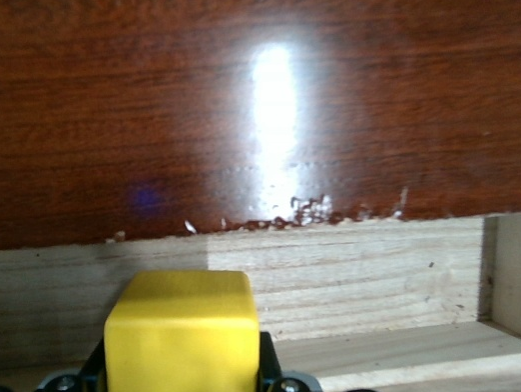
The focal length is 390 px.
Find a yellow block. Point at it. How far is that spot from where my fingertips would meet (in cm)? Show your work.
Where the fingertips would meet: pixel (190, 352), depth: about 16.4 cm
Yellow block: pixel (184, 335), depth: about 12.2 cm
Ahead = object depth - fingertip depth = 12.2 - 16.4 = -4.2 cm
Right of the fingertips: about 0.1 cm
Down from the fingertips: about -2.1 cm
Distance = sqrt(ahead^2 + right^2 + down^2) = sqrt((-4.2)^2 + 0.1^2 + (-2.1)^2) = 4.7 cm
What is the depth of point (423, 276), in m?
0.23
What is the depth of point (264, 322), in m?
0.22
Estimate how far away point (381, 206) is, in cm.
12.6
